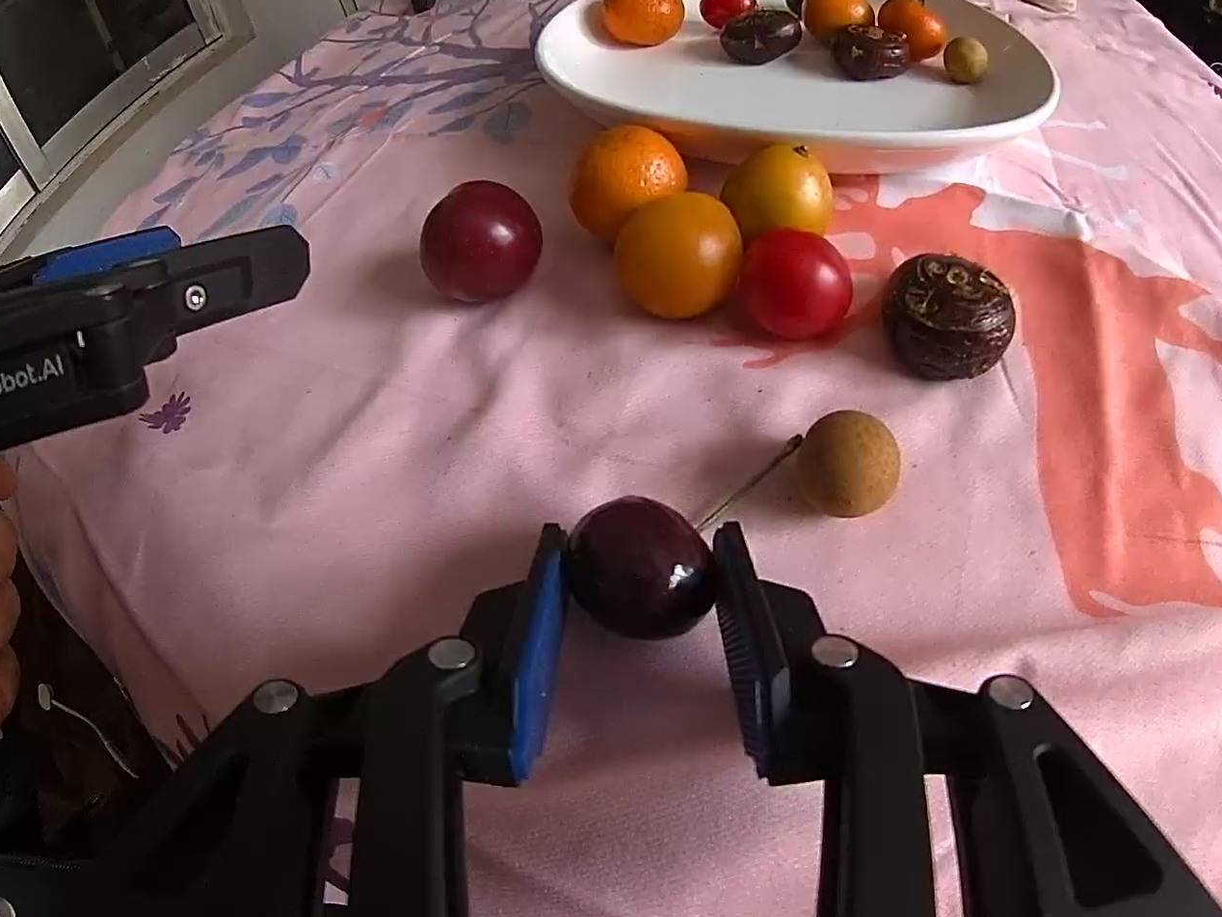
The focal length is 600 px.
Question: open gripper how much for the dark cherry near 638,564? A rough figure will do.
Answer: 3cm

